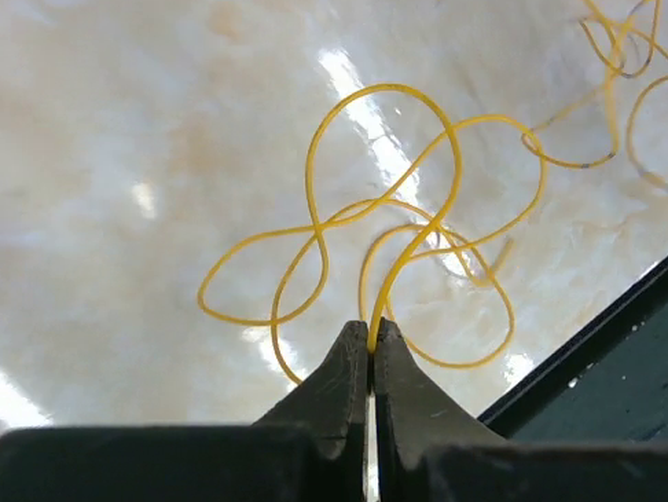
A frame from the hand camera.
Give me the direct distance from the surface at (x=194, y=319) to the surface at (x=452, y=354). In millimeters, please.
118
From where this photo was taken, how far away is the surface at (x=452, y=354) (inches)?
9.8
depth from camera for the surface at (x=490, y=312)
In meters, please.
0.252
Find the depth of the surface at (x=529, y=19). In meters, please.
0.235
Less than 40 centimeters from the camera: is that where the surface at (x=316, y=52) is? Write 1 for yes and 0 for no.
1
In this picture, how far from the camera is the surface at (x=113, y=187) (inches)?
7.9
